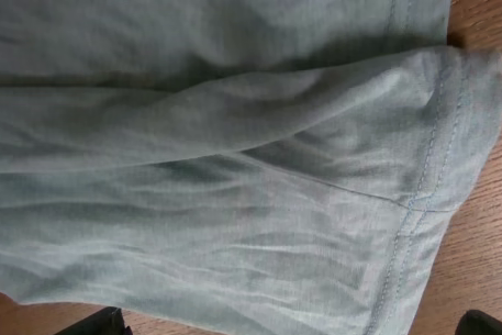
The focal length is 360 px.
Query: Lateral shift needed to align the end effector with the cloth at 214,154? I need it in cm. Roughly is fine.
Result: Measured sideways from the fingers, the position of the cloth at 214,154 is 3 cm left.
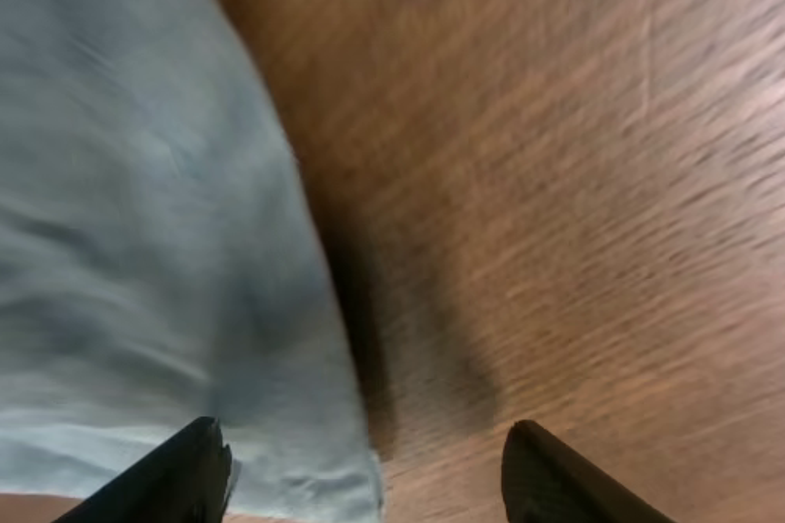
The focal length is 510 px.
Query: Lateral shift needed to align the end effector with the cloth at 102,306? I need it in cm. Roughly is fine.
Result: Measured sideways from the fingers, the position of the cloth at 102,306 is 5 cm left.
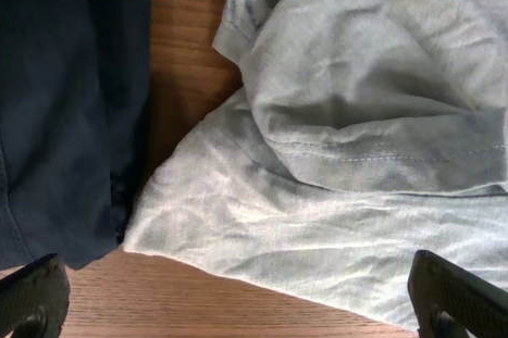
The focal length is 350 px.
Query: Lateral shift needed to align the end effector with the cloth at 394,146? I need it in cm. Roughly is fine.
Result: Measured sideways from the fingers, the position of the cloth at 394,146 is 7 cm right.
